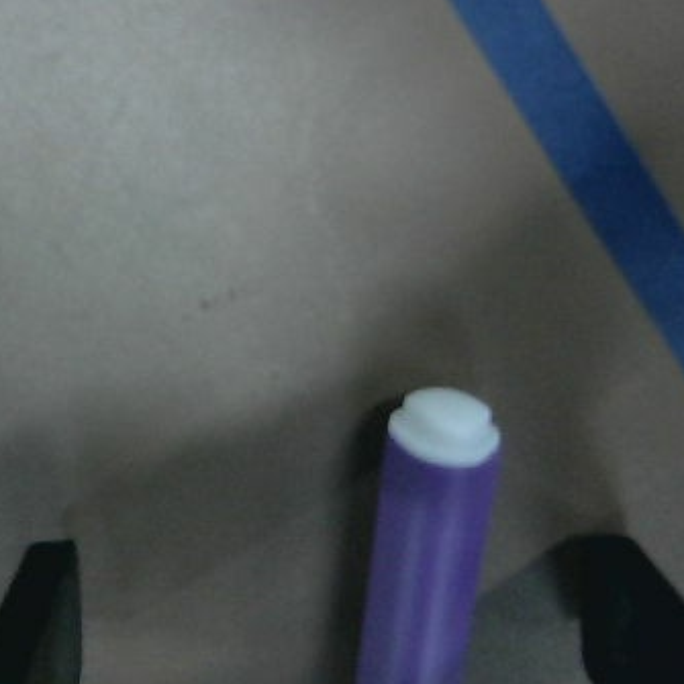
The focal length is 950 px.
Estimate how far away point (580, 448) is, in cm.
14.2
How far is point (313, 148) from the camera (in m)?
0.133
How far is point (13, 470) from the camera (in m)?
0.148
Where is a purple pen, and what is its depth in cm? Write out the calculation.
Position in the image: (444, 442)
Opposite edges: (374, 549), (481, 562)
Size in pixels = sqrt((481 - 374)^2 + (562 - 549)^2) = 108 px
Physical size: about 1.6 cm
Distance from the camera = focal length * physical size / size in pixels = 950 * 1.6 / 108 = 14.1 cm
